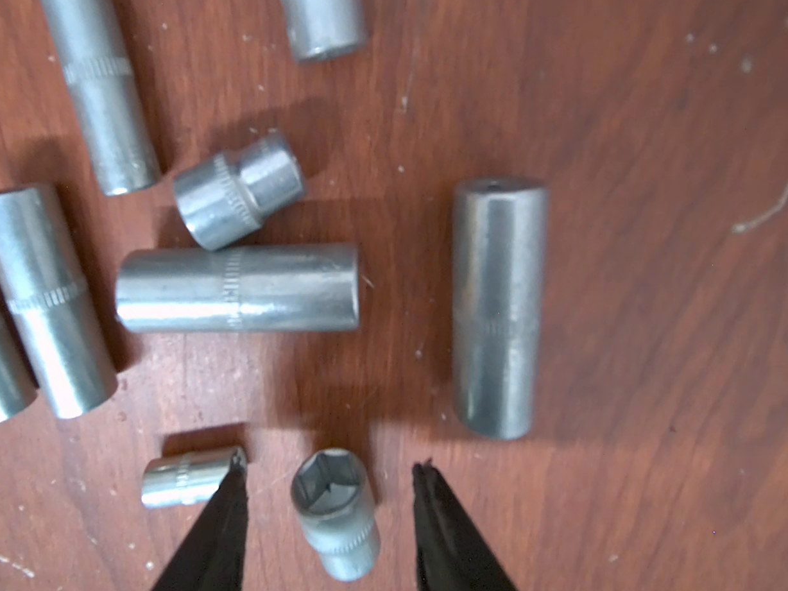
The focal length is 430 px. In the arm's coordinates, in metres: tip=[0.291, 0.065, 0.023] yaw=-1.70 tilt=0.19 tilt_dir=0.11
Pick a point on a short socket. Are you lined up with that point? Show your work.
Short socket: at (335, 522)
Spot straight below the gripper: (342, 498)
Error right in the image ≈ -0.001 m
Error up in the image ≈ -0.003 m
Image right, in the arm's axes = (cos(yaw), sin(yaw)) = (cos(-1.70), sin(-1.70)) = (-0.129, -0.992)
Image up, in the arm's axes = (-sin(yaw), cos(yaw)) = (0.992, -0.129)
Move = error right × image right + error up × image up = -0.001 × (-0.129, -0.992) + (-0.003) × (0.992, -0.129) = (-0.003, 0.001) m
Target = tip + move = (0.291, 0.065) + (-0.003, 0.001) = (0.288, 0.066) m
Length of the move = √((-0.003)² + 0.001²) = 0.003 m
Lined up (within 0.02 m)? 0.003 < 0.02, so yes
